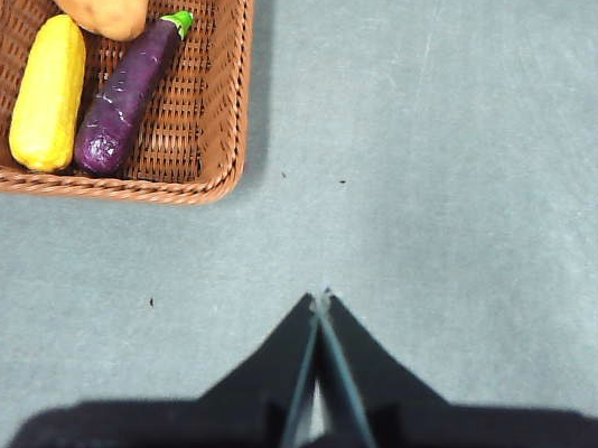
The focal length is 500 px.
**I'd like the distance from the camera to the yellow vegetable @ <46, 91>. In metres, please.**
It's about 0.372 m away.

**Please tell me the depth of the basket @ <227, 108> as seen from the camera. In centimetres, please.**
It's roughly 39.0 cm from the lens.

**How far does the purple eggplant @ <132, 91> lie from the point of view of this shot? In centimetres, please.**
I'd say 38.8 cm.

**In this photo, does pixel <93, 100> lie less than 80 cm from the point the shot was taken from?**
yes

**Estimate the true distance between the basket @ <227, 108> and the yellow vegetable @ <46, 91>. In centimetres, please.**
The distance is about 12.8 cm.

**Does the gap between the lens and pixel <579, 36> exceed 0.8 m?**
no

